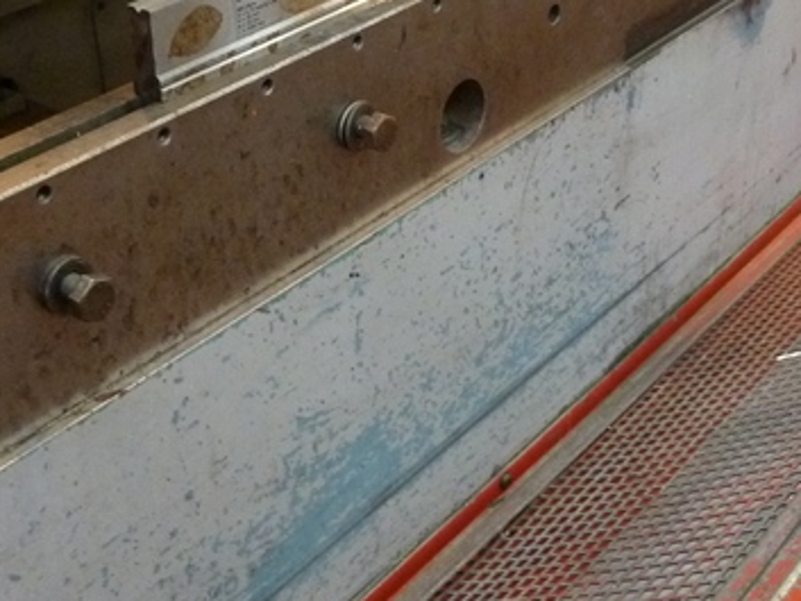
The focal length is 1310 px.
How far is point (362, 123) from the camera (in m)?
1.057
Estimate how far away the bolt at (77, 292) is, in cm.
87.4
